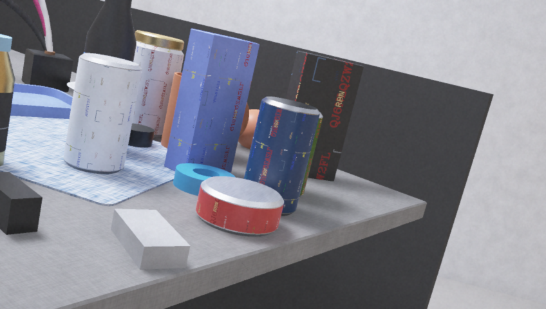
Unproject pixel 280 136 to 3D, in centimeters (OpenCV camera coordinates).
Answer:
(0.8, -1.9, 59.2)

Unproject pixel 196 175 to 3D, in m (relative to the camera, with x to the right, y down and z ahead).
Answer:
(-0.086, 0.024, 0.629)

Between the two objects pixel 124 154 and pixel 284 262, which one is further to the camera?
pixel 124 154

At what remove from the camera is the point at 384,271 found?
103.8 cm

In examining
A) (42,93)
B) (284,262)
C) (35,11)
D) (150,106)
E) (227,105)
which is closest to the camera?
(284,262)

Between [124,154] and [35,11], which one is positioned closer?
[124,154]

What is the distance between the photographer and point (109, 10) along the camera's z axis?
671mm

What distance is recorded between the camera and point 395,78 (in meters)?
1.014

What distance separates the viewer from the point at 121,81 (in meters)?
0.588

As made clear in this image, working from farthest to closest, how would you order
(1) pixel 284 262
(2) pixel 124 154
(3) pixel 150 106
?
(3) pixel 150 106, (2) pixel 124 154, (1) pixel 284 262

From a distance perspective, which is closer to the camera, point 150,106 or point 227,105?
point 227,105

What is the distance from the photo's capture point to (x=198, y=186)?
2.027 ft

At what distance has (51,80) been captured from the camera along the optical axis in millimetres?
1036

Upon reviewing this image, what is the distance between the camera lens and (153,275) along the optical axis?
0.410m

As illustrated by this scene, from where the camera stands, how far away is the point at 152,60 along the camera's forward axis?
0.806 metres

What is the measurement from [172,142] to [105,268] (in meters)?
0.301

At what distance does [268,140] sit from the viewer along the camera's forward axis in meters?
0.597

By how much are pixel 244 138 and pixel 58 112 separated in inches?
11.16

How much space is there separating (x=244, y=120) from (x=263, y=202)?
1.059ft

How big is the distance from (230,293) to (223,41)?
29.37 inches

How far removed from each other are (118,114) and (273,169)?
0.576ft

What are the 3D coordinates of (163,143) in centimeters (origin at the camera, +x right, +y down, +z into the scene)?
(-15.6, -1.5, 80.1)

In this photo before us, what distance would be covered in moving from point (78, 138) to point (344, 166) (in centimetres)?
59.6
